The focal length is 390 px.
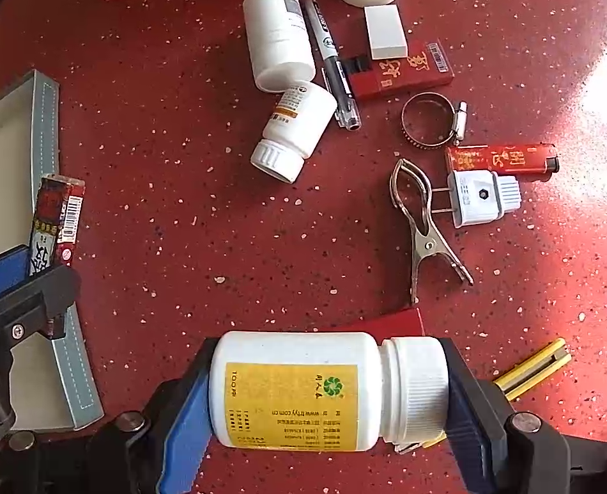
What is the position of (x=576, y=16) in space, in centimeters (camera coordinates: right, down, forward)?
(21.7, -18.6, 22.1)

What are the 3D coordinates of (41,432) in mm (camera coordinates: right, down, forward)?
(-209, 145, 237)

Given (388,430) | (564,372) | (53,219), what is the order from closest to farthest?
1. (388,430)
2. (53,219)
3. (564,372)

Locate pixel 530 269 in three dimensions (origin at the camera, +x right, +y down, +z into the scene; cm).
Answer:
(14.1, 1.4, 21.8)

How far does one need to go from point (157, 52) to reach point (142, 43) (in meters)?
0.022

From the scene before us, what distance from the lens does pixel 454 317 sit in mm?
223

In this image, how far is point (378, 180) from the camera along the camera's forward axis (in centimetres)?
23.7

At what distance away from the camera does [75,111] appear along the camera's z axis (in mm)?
282

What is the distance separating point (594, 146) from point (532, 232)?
85 mm

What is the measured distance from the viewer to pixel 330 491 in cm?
22.5

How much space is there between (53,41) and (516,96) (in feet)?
1.370

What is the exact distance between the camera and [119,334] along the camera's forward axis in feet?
0.846

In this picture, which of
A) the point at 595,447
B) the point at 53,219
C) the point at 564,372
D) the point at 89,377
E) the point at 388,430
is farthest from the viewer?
the point at 89,377

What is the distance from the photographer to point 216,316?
0.810ft

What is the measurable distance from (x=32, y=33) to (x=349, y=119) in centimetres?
36.6

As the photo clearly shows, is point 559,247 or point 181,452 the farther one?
point 559,247

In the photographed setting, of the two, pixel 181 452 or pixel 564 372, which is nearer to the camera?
pixel 181 452

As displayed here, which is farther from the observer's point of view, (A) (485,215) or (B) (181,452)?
(A) (485,215)

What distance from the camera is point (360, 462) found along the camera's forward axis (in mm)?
224

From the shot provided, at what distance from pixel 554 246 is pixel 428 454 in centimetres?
15.6

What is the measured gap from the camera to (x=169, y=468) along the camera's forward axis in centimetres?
6.6

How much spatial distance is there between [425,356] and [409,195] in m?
0.154

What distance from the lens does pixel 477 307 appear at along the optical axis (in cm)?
22.2
